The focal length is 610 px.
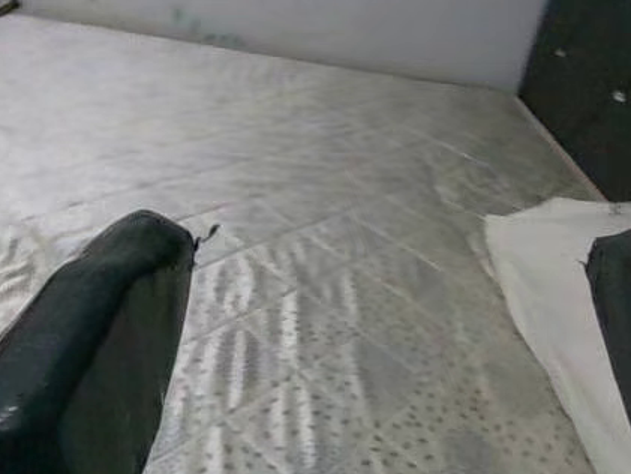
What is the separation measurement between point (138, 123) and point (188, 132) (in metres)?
0.083

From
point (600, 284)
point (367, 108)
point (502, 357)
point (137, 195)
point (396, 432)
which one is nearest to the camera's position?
point (600, 284)

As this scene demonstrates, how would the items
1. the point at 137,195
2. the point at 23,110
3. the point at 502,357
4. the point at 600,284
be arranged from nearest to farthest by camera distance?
the point at 600,284, the point at 502,357, the point at 137,195, the point at 23,110

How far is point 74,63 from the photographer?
3.885 feet

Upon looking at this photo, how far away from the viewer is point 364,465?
1.781 feet

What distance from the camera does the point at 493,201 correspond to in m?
0.998

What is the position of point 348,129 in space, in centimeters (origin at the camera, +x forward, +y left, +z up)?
(113.9, -6.3, 20.1)

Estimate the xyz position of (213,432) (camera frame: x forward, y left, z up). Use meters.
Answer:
(0.547, 0.089, -0.172)

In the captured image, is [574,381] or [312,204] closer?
[574,381]

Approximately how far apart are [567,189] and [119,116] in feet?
2.601

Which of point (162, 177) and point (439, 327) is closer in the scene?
point (439, 327)

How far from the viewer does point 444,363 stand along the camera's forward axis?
0.665 m

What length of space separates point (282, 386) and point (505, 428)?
0.227 m

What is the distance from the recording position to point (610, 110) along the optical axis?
42.45 inches

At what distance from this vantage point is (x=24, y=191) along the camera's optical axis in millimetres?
805

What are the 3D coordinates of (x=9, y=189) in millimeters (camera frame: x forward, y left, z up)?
(803, 394, 61)

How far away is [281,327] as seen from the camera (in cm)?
66.9

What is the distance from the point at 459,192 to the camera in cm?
100.7

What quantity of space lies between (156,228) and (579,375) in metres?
0.607

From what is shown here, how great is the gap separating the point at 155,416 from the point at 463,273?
761 millimetres

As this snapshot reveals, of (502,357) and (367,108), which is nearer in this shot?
(502,357)

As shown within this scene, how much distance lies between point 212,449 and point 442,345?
287mm

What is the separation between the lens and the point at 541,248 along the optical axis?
2.437 feet
